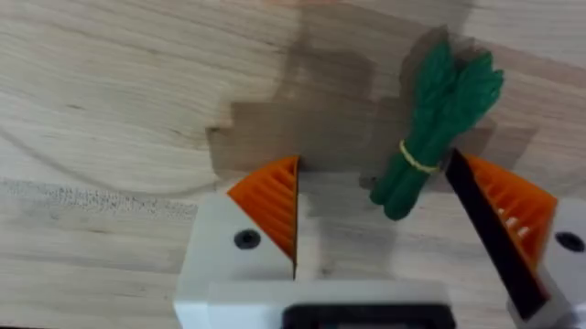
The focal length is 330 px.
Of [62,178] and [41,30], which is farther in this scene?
[62,178]

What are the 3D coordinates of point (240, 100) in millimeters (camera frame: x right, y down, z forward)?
(-20, -28, 135)

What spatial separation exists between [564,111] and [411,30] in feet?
0.253

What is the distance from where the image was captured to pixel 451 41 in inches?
5.35

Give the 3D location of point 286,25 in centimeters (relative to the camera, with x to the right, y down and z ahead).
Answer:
(-0.1, -5.1, 11.8)

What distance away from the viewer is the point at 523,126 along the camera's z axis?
5.68 inches

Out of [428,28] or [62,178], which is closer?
[428,28]

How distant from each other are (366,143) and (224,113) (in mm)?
64

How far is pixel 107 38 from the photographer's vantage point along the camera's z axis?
0.120m

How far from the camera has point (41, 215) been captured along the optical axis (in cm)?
17.4

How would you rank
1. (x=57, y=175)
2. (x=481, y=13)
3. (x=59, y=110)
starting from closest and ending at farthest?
(x=481, y=13), (x=59, y=110), (x=57, y=175)

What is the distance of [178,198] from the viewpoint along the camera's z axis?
167 millimetres

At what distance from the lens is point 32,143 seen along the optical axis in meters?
0.146

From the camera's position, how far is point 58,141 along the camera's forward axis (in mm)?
146

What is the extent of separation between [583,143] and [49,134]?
0.774ft

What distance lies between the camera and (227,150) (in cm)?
15.0

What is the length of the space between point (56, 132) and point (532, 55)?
19.4cm

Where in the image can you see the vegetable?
(438, 128)
